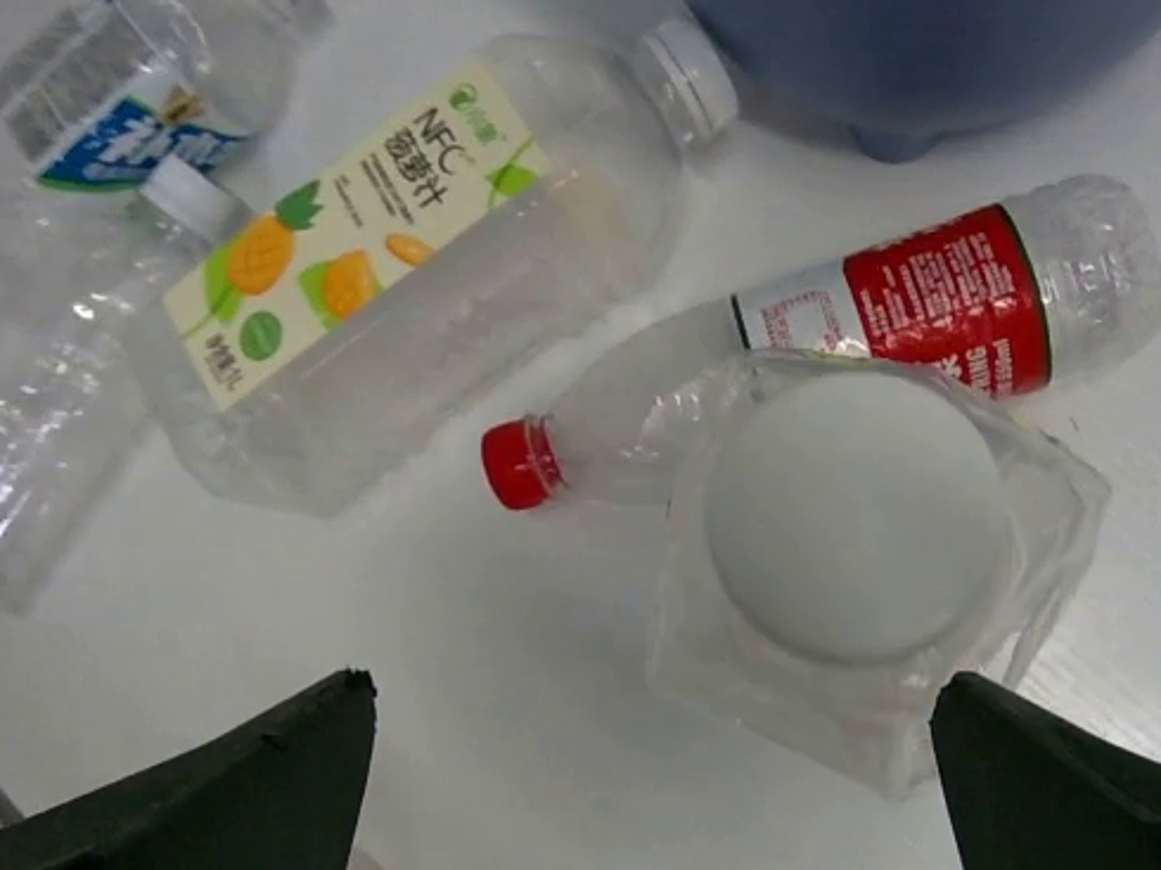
[request] Tell me the actual length of the wide white cap seen at (681,67). A rough figure will do.
[reply] Approx. 0.04 m.
[request] How about the wide white cap seen at (681,67), does it exceed 0.013 m across? (Y/N)
[reply] Y.
[request] Estimate the distance between the camera and the wide white cap seen at (681,67). A rough figure will do.
[reply] Approx. 0.31 m.
